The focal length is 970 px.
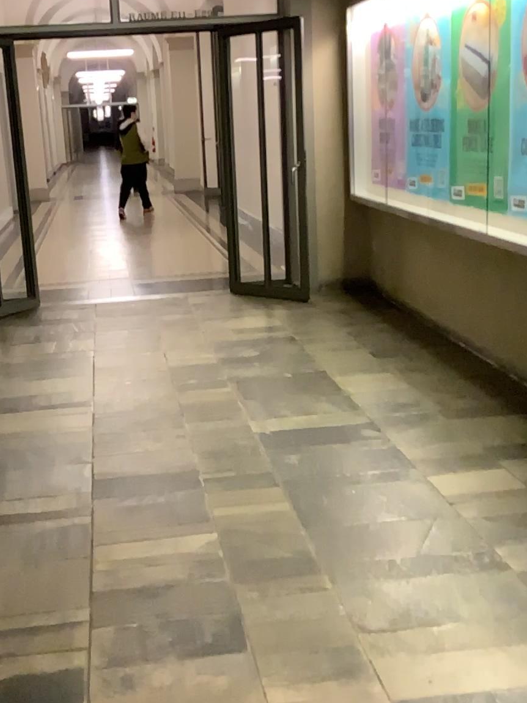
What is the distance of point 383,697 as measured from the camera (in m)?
2.48

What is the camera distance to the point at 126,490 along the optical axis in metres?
3.87

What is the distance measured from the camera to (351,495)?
3.75 meters

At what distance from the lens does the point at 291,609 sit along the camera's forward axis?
292cm

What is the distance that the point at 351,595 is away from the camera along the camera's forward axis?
2.99 m

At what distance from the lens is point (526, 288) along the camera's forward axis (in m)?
4.77

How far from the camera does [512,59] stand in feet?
16.0

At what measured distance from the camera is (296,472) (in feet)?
13.1

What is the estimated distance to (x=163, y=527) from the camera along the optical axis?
353 cm
